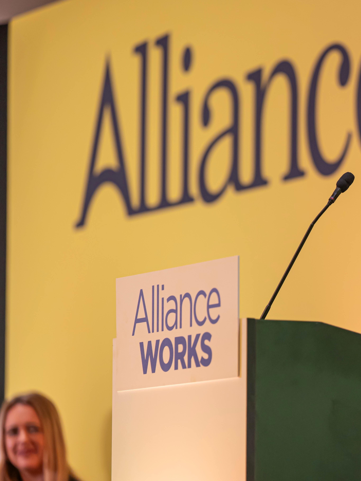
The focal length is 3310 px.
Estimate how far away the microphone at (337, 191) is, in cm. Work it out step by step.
Edges: (352, 174), (259, 318)
Real span parallel to the image plane ≈ 32.6 cm
Span in pixels = √((352 − 259)² + (318 − 174)²) = 171 px
Distance from the camera = focal length × real span / span in pixels = 3310 × 32.6 / 171 = 631.0 cm
